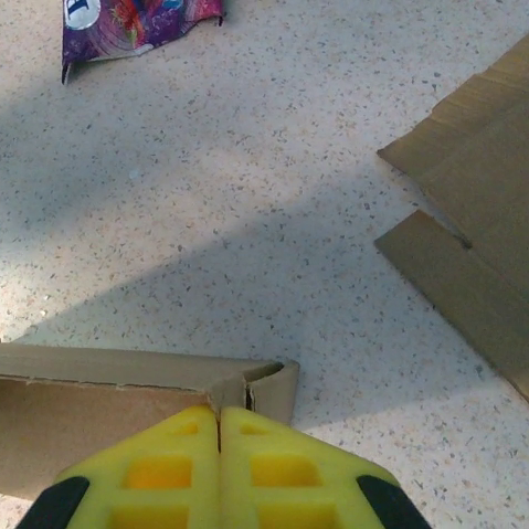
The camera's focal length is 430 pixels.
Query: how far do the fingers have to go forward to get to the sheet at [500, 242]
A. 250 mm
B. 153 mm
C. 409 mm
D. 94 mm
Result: B. 153 mm
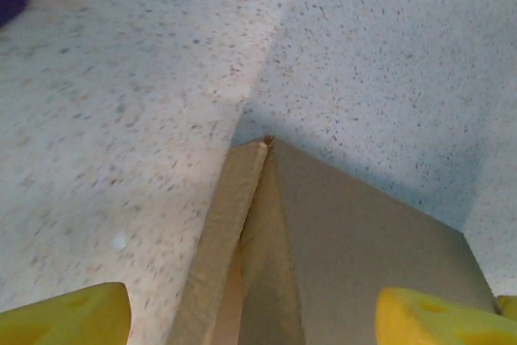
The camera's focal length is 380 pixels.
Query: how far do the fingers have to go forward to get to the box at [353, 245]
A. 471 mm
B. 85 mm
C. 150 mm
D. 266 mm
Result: B. 85 mm
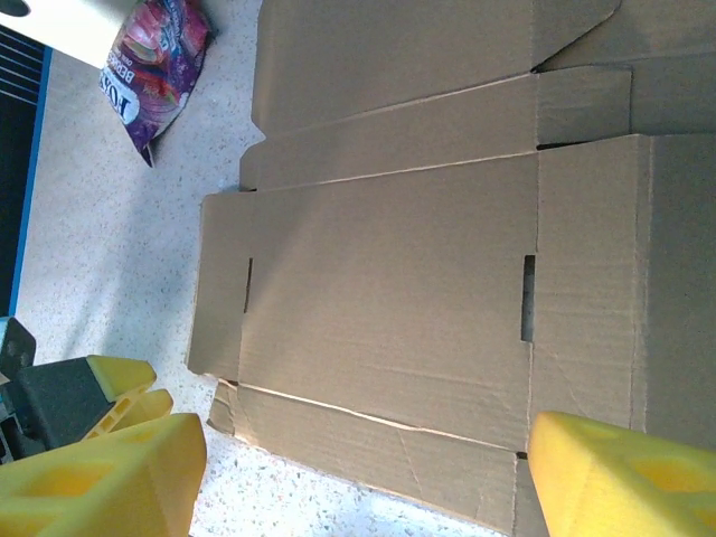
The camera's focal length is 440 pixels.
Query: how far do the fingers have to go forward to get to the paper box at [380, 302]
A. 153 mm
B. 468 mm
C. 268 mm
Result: A. 153 mm
